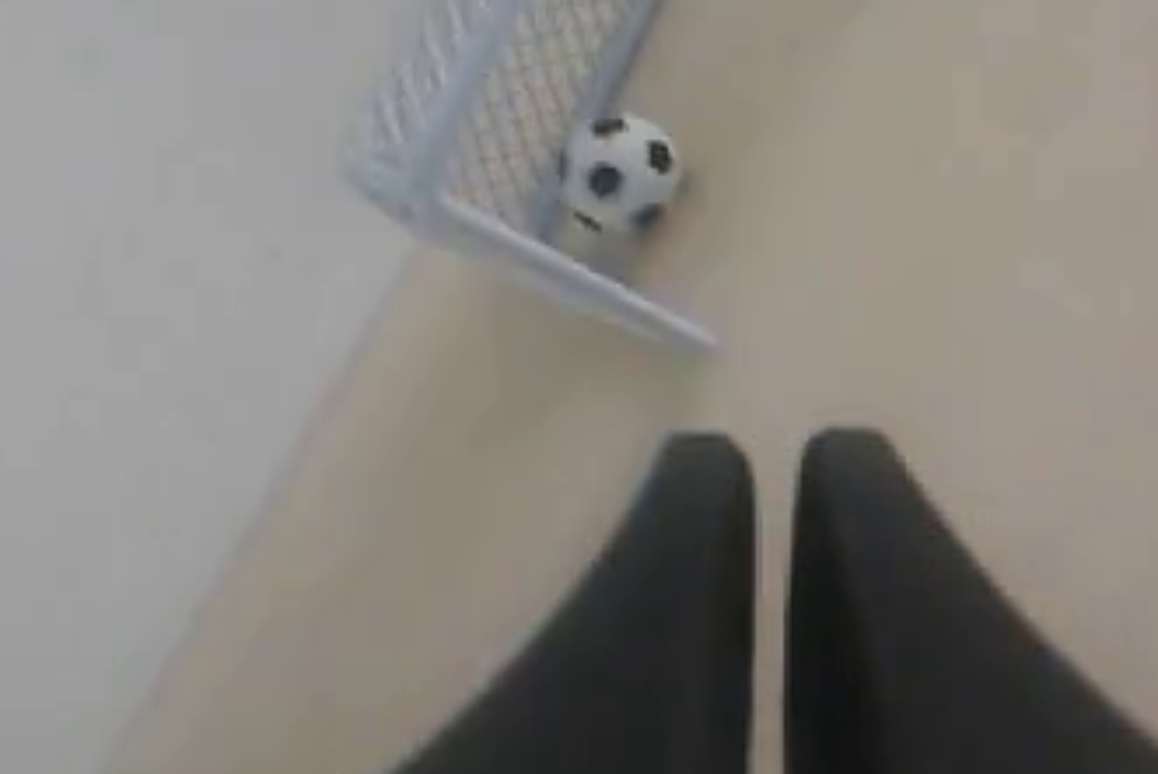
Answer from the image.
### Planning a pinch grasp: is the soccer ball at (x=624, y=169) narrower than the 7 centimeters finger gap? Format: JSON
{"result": true}

